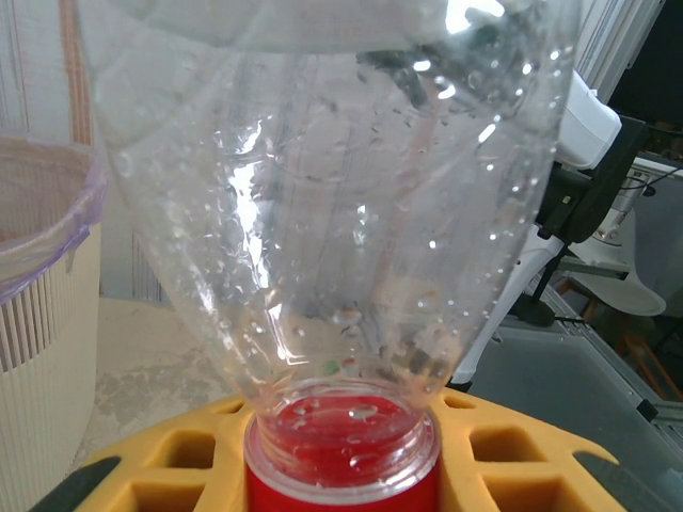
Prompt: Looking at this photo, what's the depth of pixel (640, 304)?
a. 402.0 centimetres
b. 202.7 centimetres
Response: b

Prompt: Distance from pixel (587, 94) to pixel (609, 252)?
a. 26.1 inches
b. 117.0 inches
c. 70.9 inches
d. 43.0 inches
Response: d

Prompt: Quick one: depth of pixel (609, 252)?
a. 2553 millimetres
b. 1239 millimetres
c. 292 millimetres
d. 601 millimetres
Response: b

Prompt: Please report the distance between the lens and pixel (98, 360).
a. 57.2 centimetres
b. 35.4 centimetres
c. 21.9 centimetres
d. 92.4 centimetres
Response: a

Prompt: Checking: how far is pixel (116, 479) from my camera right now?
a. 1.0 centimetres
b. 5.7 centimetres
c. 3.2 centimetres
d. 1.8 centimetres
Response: b

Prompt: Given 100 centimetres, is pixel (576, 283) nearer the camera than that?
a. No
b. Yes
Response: a

